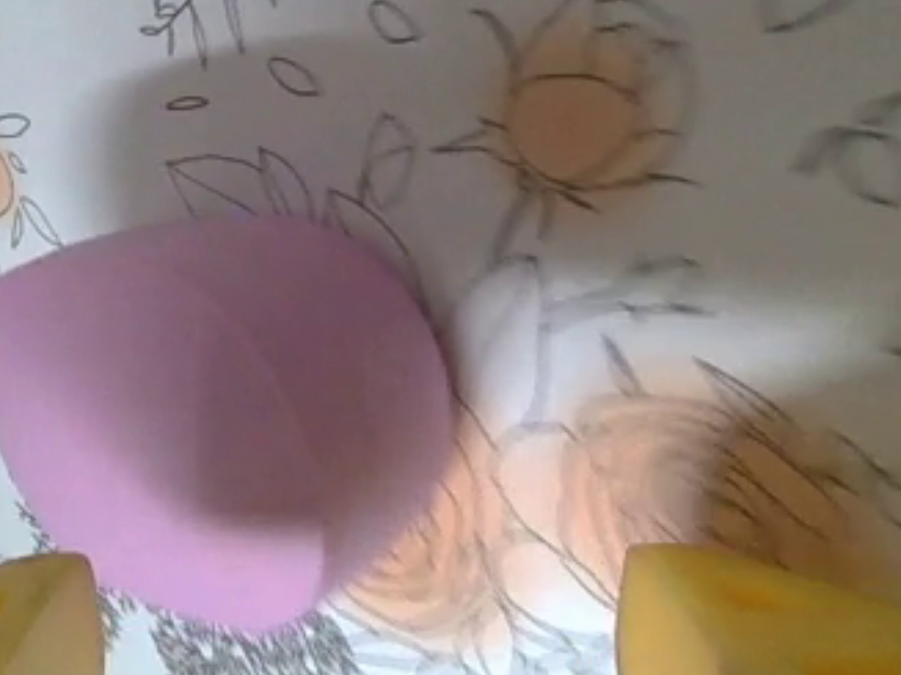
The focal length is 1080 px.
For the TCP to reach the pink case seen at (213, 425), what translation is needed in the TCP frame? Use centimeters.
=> Go 1.3 centimeters left, 1.2 centimeters up and 0.9 centimeters forward.
